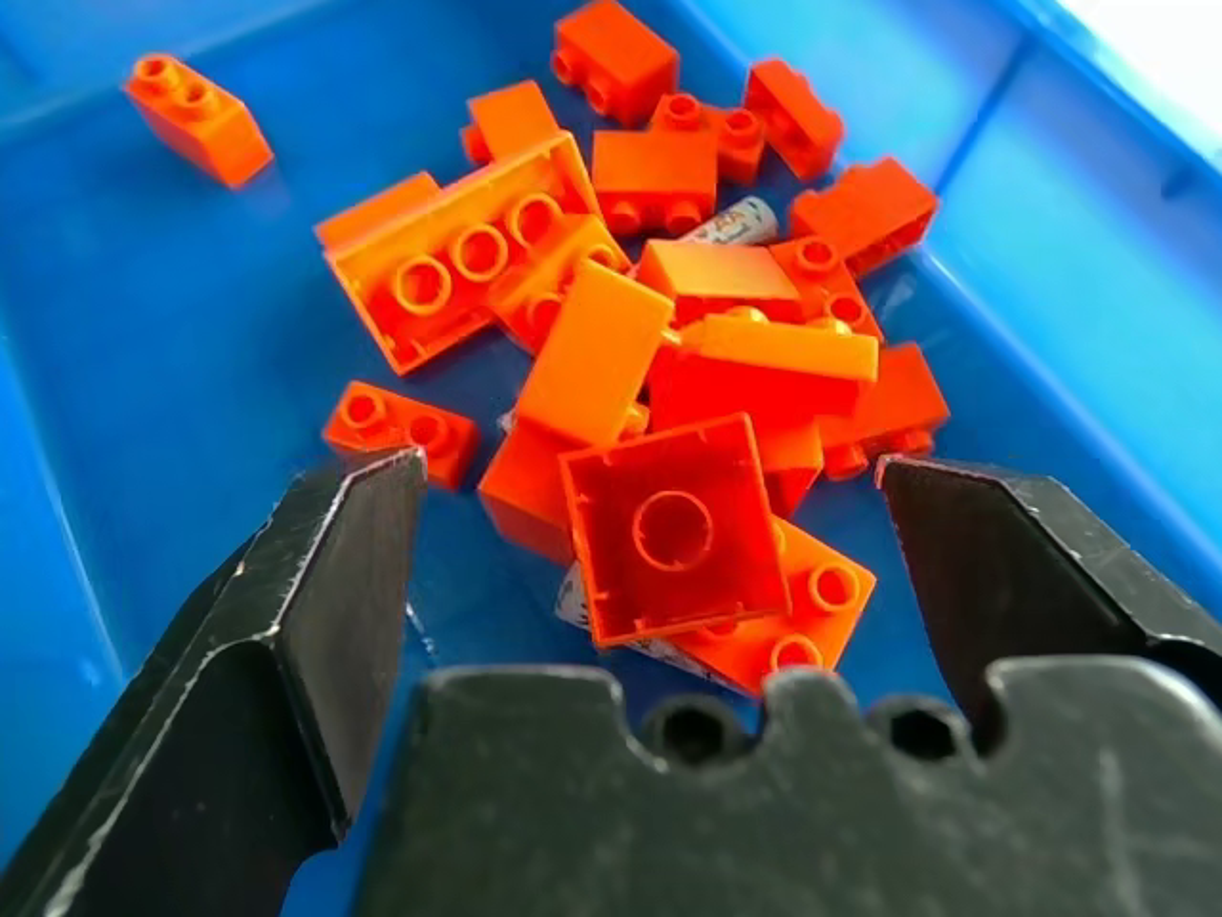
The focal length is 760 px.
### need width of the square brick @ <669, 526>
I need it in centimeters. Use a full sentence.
The square brick @ <669, 526> measures 3.3 cm across.

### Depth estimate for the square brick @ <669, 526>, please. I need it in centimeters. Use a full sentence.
Relative to the camera, the square brick @ <669, 526> sits at a depth of 12.7 cm.

